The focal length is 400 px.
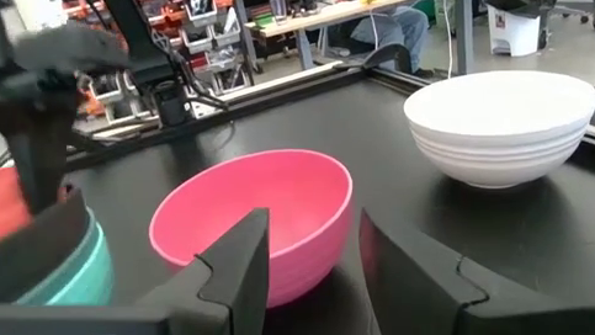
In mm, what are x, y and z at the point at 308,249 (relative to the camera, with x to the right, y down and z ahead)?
(6, 47, 234)

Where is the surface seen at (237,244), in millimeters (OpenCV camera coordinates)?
(-12, 15, 80)

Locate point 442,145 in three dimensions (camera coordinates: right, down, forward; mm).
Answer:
(119, -18, 333)

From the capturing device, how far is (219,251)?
76 mm

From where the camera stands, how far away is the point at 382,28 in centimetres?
258.4

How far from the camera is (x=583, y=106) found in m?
0.324

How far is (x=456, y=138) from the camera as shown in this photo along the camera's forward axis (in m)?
0.316

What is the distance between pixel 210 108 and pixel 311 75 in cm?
21.2

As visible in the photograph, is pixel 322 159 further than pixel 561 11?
No

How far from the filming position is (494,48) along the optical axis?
3.298 m

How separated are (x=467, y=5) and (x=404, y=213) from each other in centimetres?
263.8

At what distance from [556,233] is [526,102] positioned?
0.481ft

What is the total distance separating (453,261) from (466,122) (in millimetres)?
380

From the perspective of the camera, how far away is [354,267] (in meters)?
0.311

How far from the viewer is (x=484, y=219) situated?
32.9cm

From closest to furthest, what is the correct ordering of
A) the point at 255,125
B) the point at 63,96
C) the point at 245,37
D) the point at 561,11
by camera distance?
the point at 63,96, the point at 255,125, the point at 245,37, the point at 561,11

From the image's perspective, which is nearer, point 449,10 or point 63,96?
point 63,96

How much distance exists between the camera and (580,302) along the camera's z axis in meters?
0.246

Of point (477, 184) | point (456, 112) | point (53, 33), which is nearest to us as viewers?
point (53, 33)

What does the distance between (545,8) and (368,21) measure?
4.678 feet

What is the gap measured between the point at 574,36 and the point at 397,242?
157.13 inches

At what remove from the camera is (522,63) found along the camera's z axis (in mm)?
2947

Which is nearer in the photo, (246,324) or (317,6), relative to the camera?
(246,324)
